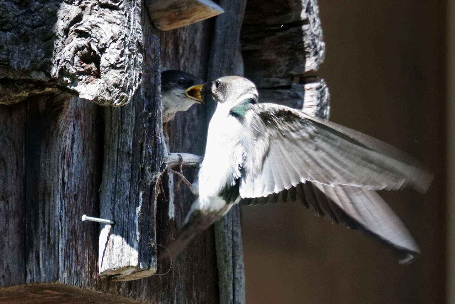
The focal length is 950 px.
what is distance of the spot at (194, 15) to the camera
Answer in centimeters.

52 cm

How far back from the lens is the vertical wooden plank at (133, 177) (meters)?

0.47 m

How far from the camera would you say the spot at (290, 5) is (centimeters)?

59 cm

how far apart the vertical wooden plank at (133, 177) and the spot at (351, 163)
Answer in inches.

4 in

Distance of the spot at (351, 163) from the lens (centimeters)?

48 cm

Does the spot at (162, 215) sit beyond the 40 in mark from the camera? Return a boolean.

False

